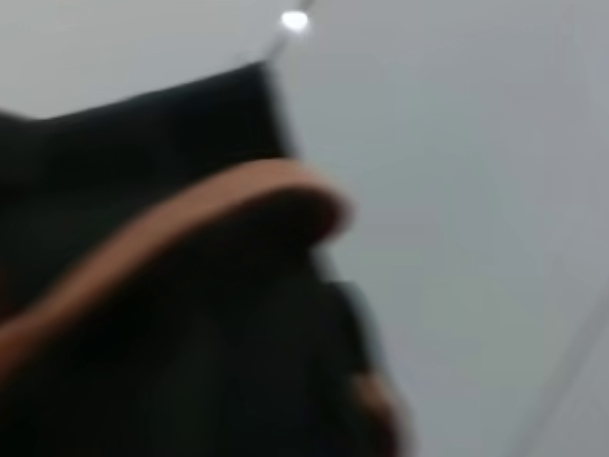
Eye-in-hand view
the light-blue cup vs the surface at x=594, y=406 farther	not in frame
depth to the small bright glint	0.936 meters
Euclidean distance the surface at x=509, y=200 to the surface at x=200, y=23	0.294 meters
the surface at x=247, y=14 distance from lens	0.911 meters
